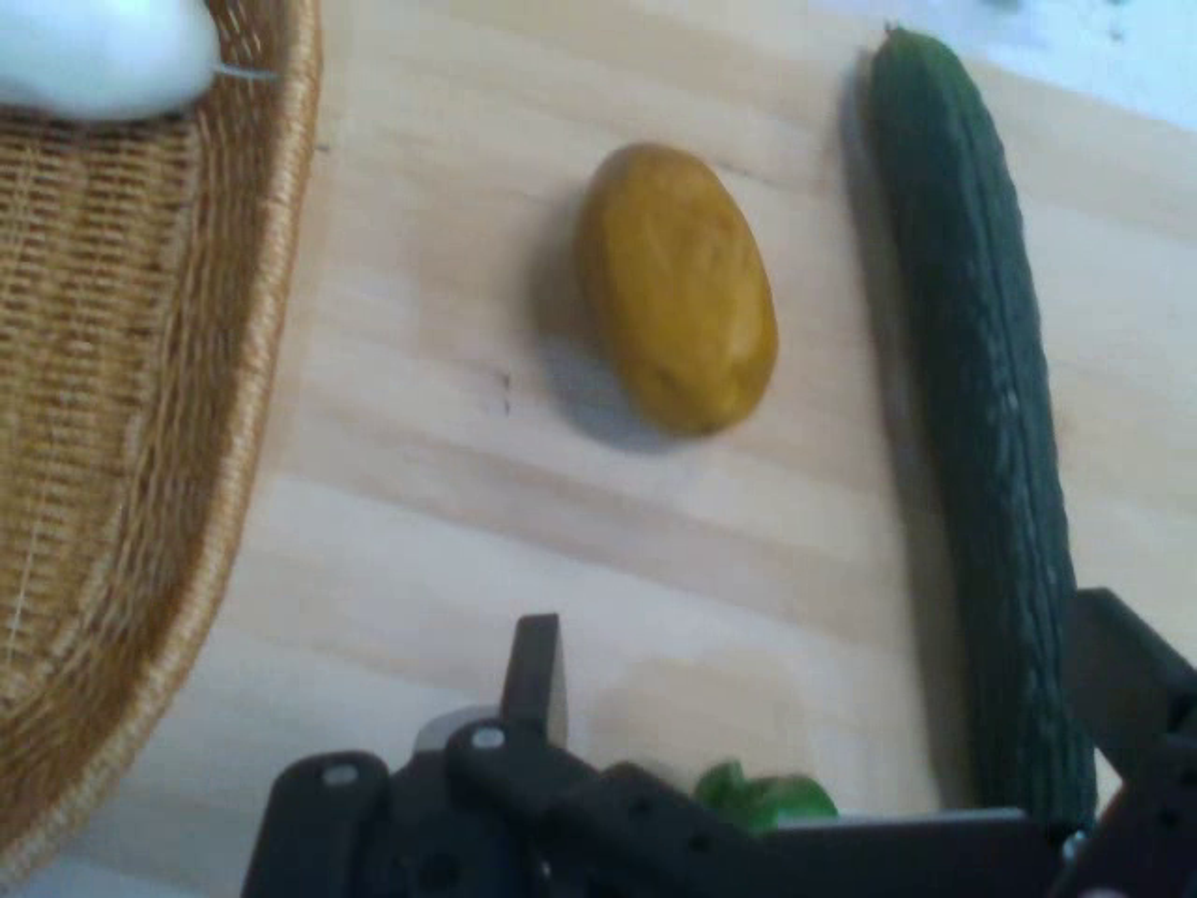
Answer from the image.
The potato measures 52 mm across.
The distance between the lens and the long dark cucumber is 349 mm.
distance from the long dark cucumber at [977, 410] to the potato at [677, 289] is roughly 103 mm
